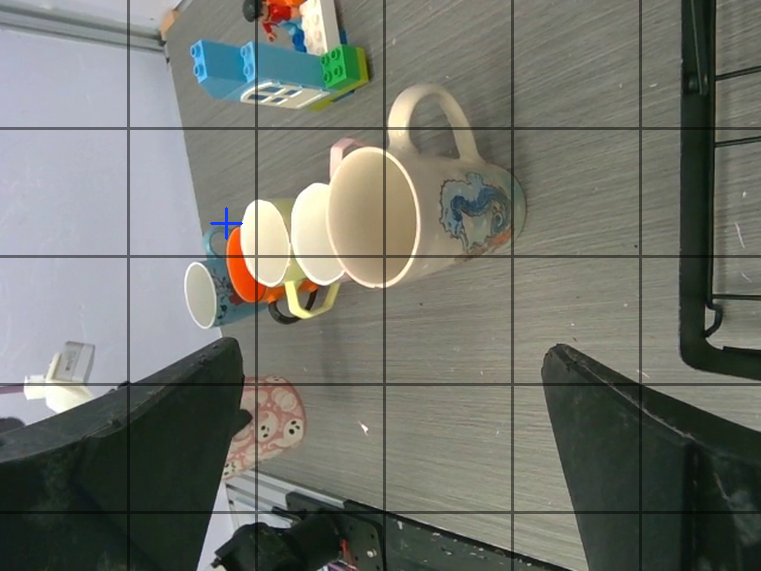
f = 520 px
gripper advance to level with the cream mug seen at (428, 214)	15.8 cm.
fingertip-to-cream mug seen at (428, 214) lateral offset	Right by 2.0 cm.
